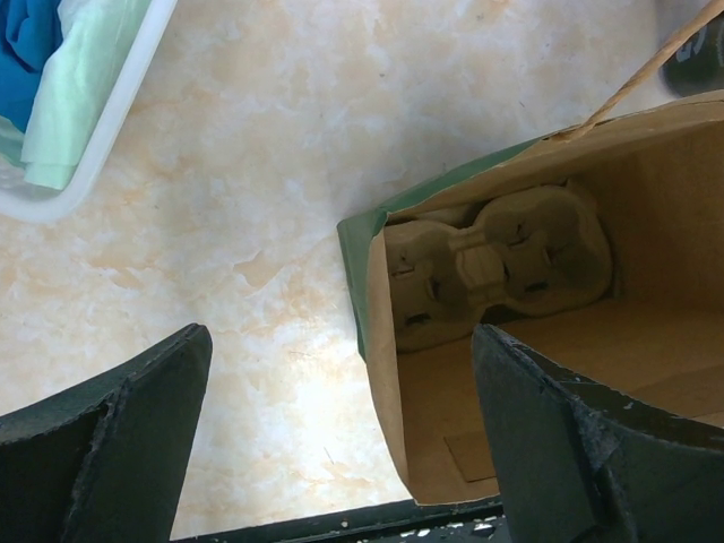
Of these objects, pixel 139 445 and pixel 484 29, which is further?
pixel 484 29

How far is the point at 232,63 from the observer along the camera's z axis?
0.406 meters

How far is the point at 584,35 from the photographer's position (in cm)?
44.7

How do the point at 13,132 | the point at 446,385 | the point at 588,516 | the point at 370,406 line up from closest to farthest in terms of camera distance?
the point at 588,516 → the point at 446,385 → the point at 13,132 → the point at 370,406

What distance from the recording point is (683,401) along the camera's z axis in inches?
8.49

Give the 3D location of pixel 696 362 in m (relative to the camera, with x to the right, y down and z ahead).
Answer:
(0.165, 0.045, 0.247)

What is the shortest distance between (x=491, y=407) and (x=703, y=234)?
0.240 m

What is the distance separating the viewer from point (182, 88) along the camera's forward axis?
40.2cm

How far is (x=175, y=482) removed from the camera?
11.7 centimetres

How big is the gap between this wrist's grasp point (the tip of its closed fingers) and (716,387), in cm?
18.0

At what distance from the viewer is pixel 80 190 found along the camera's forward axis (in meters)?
0.305

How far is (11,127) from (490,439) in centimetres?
40.6

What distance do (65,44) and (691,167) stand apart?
374mm

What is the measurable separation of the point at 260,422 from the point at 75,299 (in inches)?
7.75

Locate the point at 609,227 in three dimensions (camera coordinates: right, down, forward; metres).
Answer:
(0.195, -0.034, 0.394)

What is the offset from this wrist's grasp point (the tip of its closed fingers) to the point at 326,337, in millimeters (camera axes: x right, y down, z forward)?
(-26, 41, 298)

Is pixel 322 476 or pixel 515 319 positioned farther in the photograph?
pixel 322 476

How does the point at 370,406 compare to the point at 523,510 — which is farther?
the point at 370,406

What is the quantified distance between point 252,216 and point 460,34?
0.242 metres

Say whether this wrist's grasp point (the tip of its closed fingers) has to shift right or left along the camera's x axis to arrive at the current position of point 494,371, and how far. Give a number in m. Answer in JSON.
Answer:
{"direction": "right", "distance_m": 0.041}

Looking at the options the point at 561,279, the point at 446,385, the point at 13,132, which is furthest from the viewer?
the point at 561,279

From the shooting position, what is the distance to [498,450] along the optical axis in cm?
12.6

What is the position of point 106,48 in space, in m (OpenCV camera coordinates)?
(-0.159, -0.139, 0.294)

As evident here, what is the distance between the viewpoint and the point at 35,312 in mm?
407

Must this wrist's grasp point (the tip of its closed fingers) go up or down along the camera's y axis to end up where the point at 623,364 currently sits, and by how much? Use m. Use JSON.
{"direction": "down", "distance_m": 0.031}

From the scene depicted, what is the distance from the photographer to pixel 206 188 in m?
0.415
